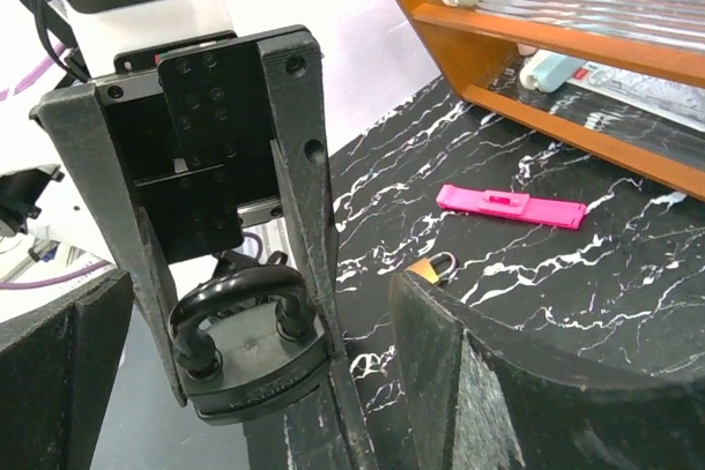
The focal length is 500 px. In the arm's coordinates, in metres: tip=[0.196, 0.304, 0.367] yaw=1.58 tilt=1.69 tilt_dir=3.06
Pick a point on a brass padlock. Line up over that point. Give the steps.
Brass padlock: pixel (445, 255)
Spot straight below the gripper: (267, 286)
Error right in the image ≈ -0.024 m (measured in the arm's xy plane; from this camera angle, the point appears right of the landing spot)
Error up in the image ≈ 0.285 m
Image right, in the arm's axes = (cos(yaw), sin(yaw)) = (cos(1.58), sin(1.58)) = (-0.009, 1.000)
Image up, in the arm's axes = (-sin(yaw), cos(yaw)) = (-1.000, -0.009)
Move = error right * image right + error up * image up = -0.024 * (-0.009, 1.000) + 0.285 * (-1.000, -0.009) = (-0.285, -0.027) m
Goal = tip + move = (0.196, 0.304) + (-0.285, -0.027) = (-0.089, 0.277) m
Length of the move = sqrt((-0.285)^2 + (-0.027)^2) = 0.286 m
Lined up already (within 0.02 m)? 0.286 >= 0.02, so no
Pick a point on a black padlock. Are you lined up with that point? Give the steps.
Black padlock: pixel (252, 362)
Spot straight below the gripper: (267, 286)
Error right in the image ≈ -0.026 m
Error up in the image ≈ -0.005 m
Image right, in the arm's axes = (cos(yaw), sin(yaw)) = (cos(1.58), sin(1.58)) = (-0.009, 1.000)
Image up, in the arm's axes = (-sin(yaw), cos(yaw)) = (-1.000, -0.009)
Move = error right * image right + error up * image up = -0.026 * (-0.009, 1.000) + (-0.005) * (-1.000, -0.009) = (0.005, -0.026) m
Goal = tip + move = (0.196, 0.304) + (0.005, -0.026) = (0.201, 0.278) m
Length of the move = sqrt(0.005^2 + (-0.026)^2) = 0.026 m
Lined up (within 0.02 m)? 0.026 >= 0.02, so no
